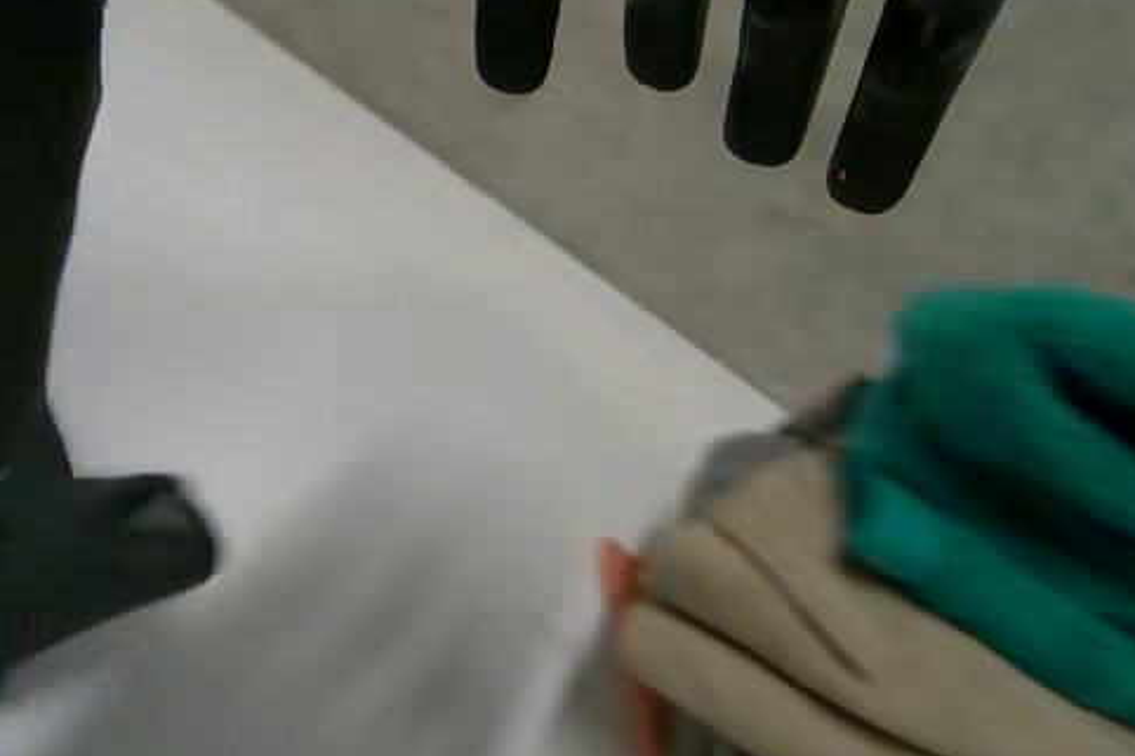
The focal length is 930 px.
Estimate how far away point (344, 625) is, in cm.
29.9
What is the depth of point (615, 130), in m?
0.647
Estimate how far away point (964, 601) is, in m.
0.216
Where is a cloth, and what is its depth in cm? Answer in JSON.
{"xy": [1044, 460], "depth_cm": 20.5}
